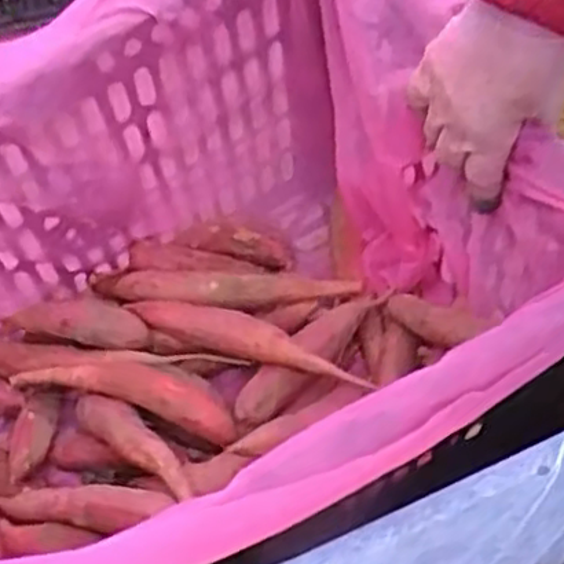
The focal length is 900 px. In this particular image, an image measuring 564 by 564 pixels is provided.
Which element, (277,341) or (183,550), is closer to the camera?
(183,550)

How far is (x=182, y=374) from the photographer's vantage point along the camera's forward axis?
0.720m

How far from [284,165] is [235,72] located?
13.6 centimetres

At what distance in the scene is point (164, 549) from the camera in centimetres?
45.1

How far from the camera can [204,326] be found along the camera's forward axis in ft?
2.352

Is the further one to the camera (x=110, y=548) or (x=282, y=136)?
(x=282, y=136)

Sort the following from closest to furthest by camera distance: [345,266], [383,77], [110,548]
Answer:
[110,548] → [383,77] → [345,266]

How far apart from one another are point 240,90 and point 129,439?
285 millimetres

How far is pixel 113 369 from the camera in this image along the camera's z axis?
69.7 cm

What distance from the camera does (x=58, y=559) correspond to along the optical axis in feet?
1.486

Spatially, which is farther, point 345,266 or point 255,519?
point 345,266

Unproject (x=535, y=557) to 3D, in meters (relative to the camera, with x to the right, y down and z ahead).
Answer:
(0.151, 0.164, 0.531)

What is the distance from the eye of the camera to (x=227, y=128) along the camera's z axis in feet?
2.444

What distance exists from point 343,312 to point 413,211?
9.8 centimetres

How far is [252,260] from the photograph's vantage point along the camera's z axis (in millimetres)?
788

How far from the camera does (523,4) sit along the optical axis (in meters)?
0.516

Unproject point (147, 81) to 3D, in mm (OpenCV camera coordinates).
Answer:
(-97, -142, 661)

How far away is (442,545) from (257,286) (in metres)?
0.305

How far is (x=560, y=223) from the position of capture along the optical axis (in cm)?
55.4

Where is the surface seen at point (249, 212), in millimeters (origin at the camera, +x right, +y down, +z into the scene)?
(-31, -65, 871)

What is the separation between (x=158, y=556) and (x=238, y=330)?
0.274 metres

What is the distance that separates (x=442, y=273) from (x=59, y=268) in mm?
316

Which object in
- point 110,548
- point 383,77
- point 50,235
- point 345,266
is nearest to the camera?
point 110,548
